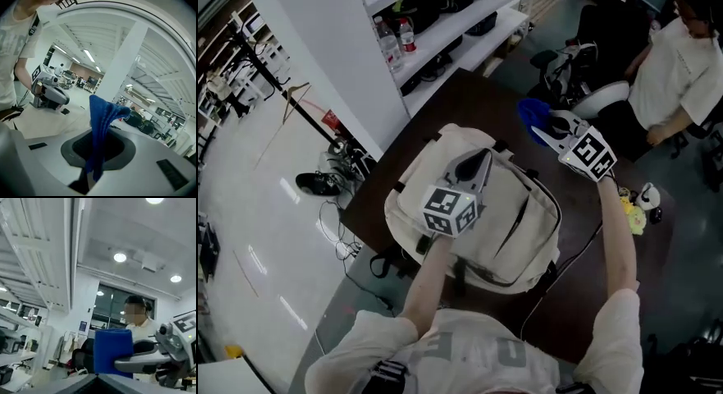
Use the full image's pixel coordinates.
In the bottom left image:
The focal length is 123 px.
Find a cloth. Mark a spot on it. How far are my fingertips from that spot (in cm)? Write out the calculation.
Where the fingertips would meet: at (103, 371), depth ≈ 11.0 cm
Cloth: at (112, 351), depth ≈ 21.3 cm
Forward = object depth - fingertip depth = 21.3 - 11.0 = 10.3 cm
Right of the fingertips ≈ 2.3 cm
Down from the fingertips ≈ 1.3 cm
Distance = sqrt(forward^2 + right^2 + down^2) = sqrt(10.3^2 + 2.3^2 + 1.3^2) = 10.6 cm
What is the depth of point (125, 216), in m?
3.945
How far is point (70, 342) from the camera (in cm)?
508.3
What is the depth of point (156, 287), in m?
6.918
